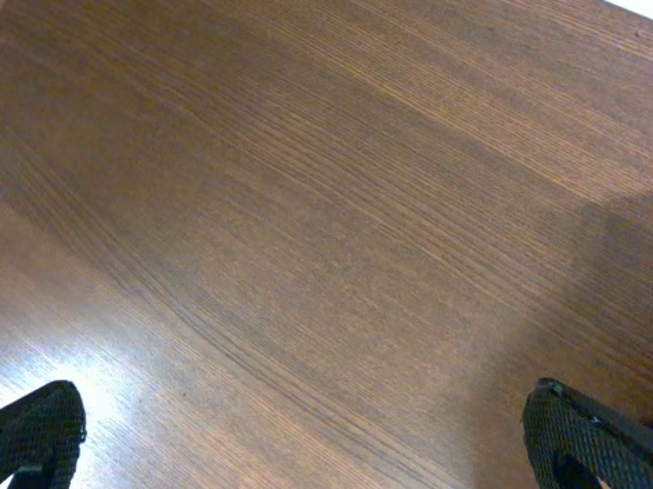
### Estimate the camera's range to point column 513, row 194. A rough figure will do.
37cm

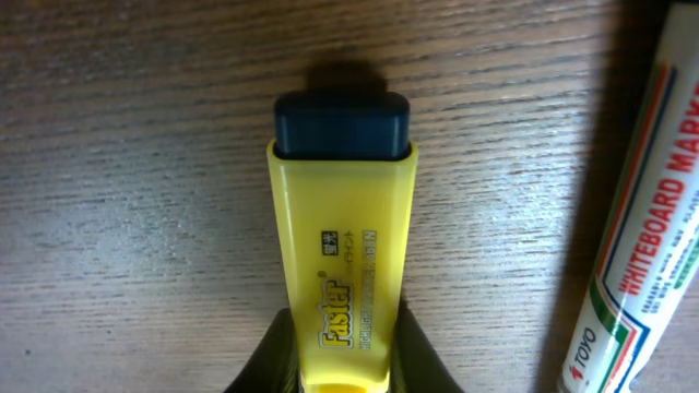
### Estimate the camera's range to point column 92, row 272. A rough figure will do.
10cm

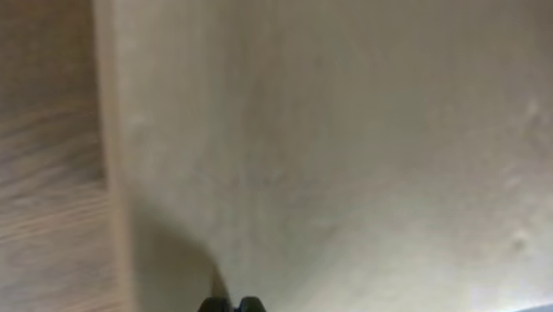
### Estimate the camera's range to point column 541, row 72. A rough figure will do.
27cm

